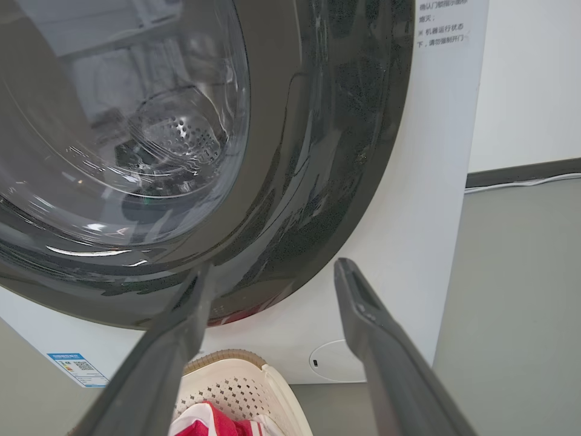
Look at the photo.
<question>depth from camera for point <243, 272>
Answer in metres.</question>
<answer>0.248m</answer>
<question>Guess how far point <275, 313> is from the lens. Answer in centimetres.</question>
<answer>33.3cm</answer>
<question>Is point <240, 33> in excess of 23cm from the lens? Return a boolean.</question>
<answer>False</answer>
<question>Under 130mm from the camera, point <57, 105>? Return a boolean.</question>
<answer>False</answer>
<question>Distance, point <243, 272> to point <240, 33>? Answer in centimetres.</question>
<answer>17.4cm</answer>
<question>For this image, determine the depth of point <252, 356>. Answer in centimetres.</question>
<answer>38.0cm</answer>
